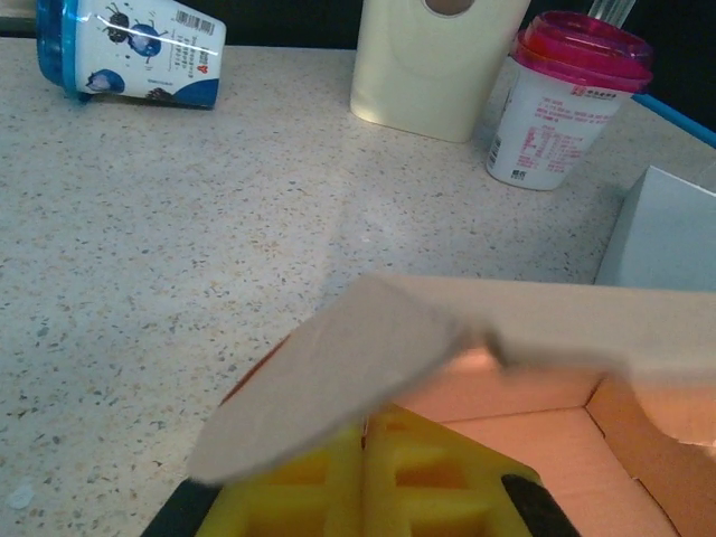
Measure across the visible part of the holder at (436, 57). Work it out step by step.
Physical size: about 11.7 cm
Edges: (356, 53), (498, 72)
Apparent size = sqrt((498 - 356)^2 + (72 - 53)^2) = 143 px
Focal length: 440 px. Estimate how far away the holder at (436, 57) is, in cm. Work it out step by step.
Depth = focal length * physical size / apparent size = 440 * 11.7 / 143 = 36.0 cm
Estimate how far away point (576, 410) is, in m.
0.201
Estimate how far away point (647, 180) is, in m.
0.332
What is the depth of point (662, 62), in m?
0.602
